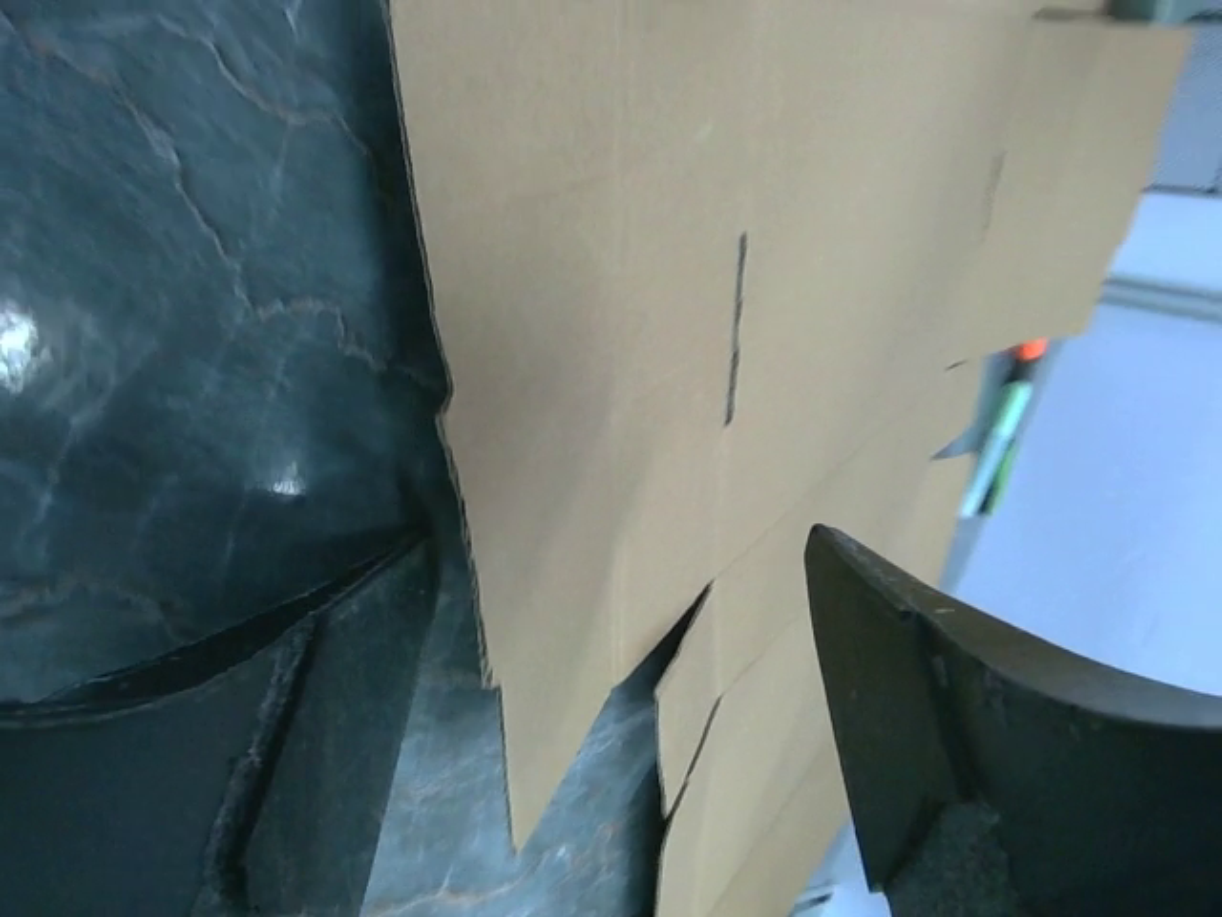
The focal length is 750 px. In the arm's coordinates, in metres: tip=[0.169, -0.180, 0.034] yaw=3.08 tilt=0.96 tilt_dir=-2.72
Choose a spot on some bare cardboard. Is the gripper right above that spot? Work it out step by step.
Bare cardboard: at (722, 228)
Where the gripper would land: (537, 519)
Error right in the picture ≈ 0.077 m
Error up in the picture ≈ 0.049 m
Picture right, in the arm's axes = (cos(yaw), sin(yaw)) = (cos(3.08), sin(3.08)) = (-0.998, 0.062)
Picture up, in the arm's axes = (-sin(yaw), cos(yaw)) = (-0.062, -0.998)
Move = error right × picture right + error up × picture up = 0.077 × (-0.998, 0.062) + 0.049 × (-0.062, -0.998) = (-0.080, -0.044) m
New position = tip + move = (0.169, -0.180) + (-0.080, -0.044) = (0.089, -0.224) m
Distance to move = √((-0.080)² + (-0.044)²) = 0.091 m
Lined up (within 0.02 m)? 0.091 ≥ 0.02, so no
